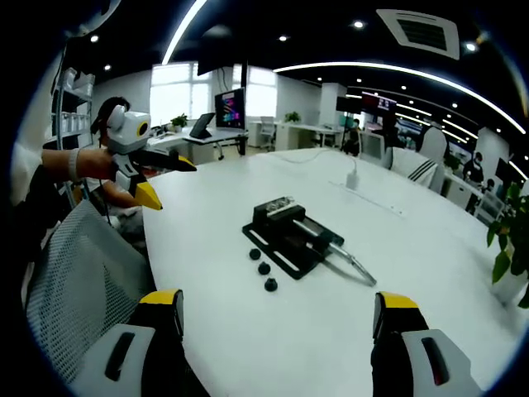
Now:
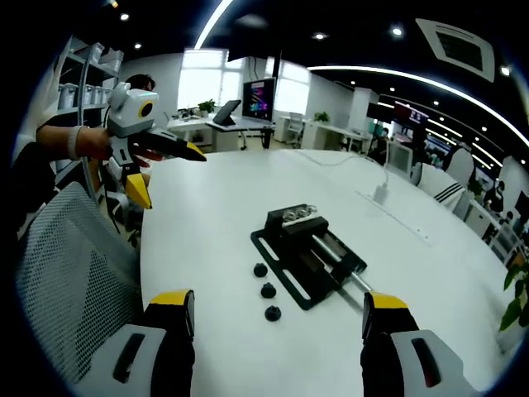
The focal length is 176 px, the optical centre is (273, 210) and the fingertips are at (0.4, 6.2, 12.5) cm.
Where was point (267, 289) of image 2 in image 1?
[263, 266]
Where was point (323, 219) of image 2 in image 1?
[300, 206]
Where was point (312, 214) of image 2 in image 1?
[290, 204]
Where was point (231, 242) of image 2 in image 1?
[225, 237]
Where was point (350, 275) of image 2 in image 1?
[330, 247]
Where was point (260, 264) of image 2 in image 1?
[254, 249]
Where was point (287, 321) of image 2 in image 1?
[283, 290]
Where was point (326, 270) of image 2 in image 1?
[308, 246]
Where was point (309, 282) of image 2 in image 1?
[296, 257]
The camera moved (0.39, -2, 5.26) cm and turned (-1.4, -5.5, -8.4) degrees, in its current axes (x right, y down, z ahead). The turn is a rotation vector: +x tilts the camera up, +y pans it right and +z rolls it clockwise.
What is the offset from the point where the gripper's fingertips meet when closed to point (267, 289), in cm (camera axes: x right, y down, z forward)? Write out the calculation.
Same point in image 1: (263, 266)
Lens distortion: too large to triangulate
Depth by eye ≈ 19.3 cm
Right of the camera ≈ -0.6 cm
Down from the camera ≈ 9.4 cm
Offset = (right, down, depth) - fingertips = (-0.6, 9.4, 19.3) - (0.4, 6.2, 12.5) = (-1.0, 3.2, 6.8) cm
Would closing now pinch that exact spot? no
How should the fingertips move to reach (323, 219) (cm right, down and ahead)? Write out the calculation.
Same point in image 1: (300, 206)
Lens distortion: small
Corrected for the turn = (300, 206) rotated by (1.4, 5.5, 8.4) degrees = (318, 207)
Disparity in y = 207 - 219 = -12 px
Pixels from centre = 207 - 210 = -3 px
Depth = (focal length · move down - pixels from centre · move ahead) / disparity = (176 · (-2) - (-3) · 5.26) / (-12) = (-352 - (-15.78)) / (-12) = -336.22 / (-12) = 28.0 cm
Right of the camera ≈ 8.3 cm
Down from the camera ≈ 1.5 cm
Offset = (right, down, depth) - fingertips = (8.3, 1.5, 28.0) - (0.4, 6.2, 12.5) = (7.9, -4.7, 15.5) cm
Would closing now pinch that exact spot? no
